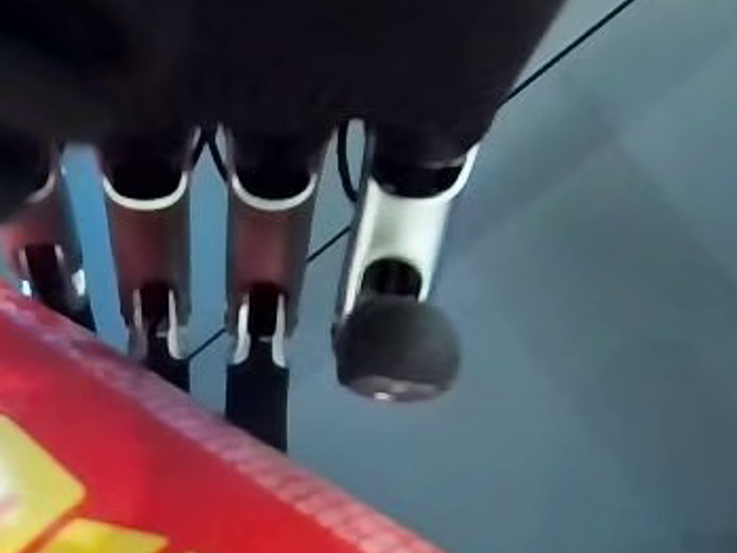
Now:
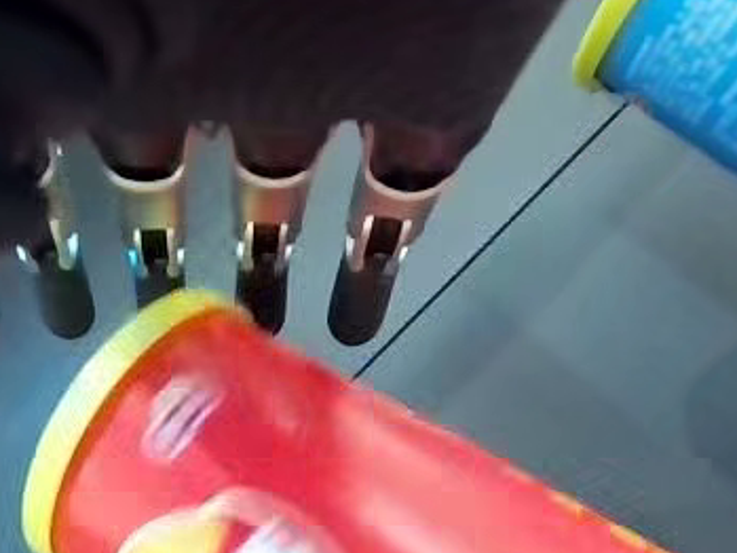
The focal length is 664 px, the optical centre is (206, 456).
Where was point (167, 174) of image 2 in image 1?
on the gripper
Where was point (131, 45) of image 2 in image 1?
on the gripper
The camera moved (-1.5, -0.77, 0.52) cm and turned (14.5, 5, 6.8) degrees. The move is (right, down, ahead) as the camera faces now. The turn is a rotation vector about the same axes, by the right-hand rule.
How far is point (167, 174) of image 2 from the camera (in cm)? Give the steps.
Match in image 1: it moves with the camera, so can't triangulate
Depth ≈ 11.8 cm
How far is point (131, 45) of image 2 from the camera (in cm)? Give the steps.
Match in image 1: it moves with the camera, so can't triangulate
Depth ≈ 6.1 cm
